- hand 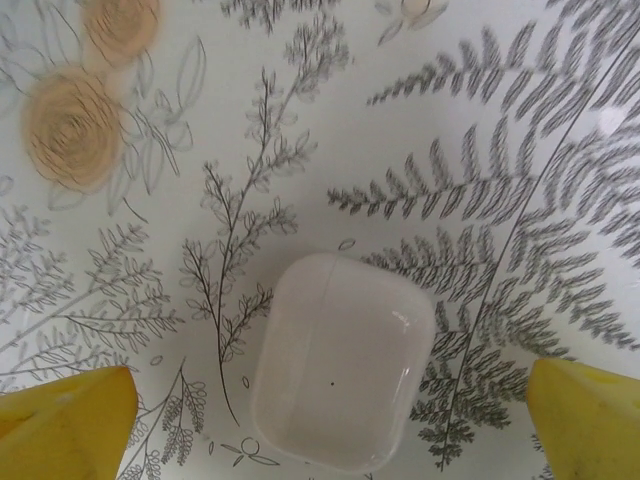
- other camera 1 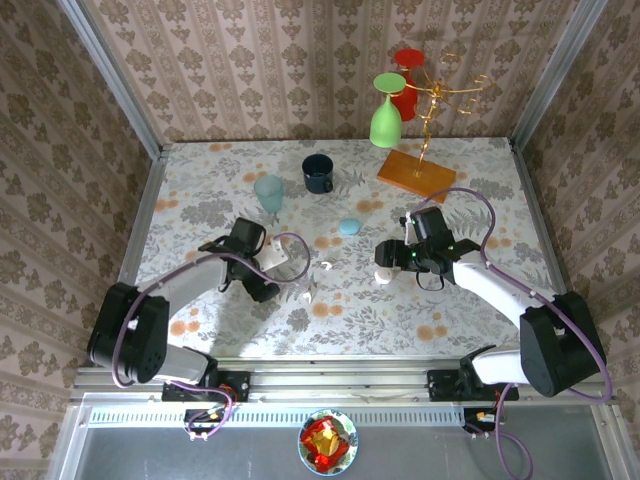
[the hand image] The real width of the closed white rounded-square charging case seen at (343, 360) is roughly 5.0 centimeters.
